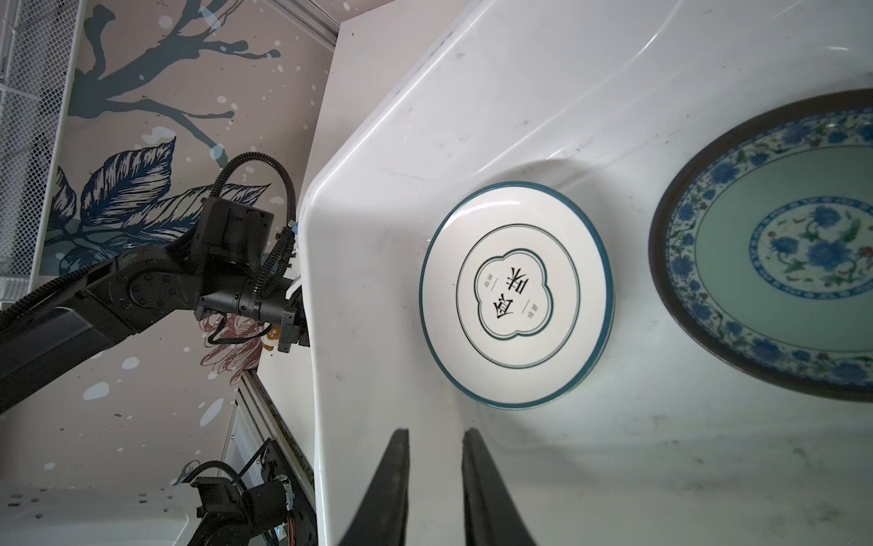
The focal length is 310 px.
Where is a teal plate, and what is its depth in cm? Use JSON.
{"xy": [762, 235], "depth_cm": 18.6}
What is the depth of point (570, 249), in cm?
23.7
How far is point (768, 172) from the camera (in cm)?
18.7
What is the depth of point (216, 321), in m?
0.654
